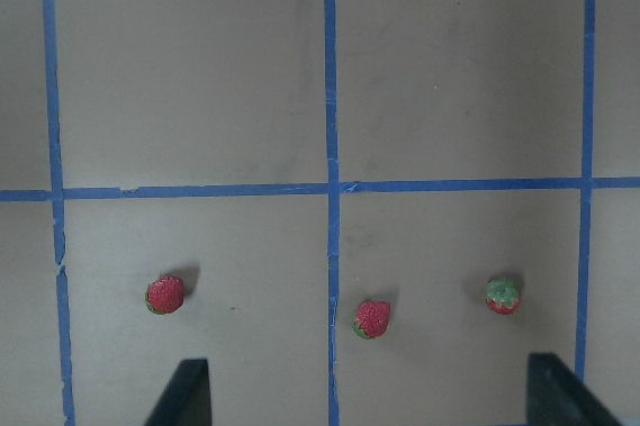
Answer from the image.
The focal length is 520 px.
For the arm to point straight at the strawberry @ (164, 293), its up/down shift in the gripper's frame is 6.8cm down.
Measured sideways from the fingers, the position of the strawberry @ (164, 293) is 15.2cm left.
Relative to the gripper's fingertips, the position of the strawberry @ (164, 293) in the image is higher.
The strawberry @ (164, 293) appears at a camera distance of 44.4cm.
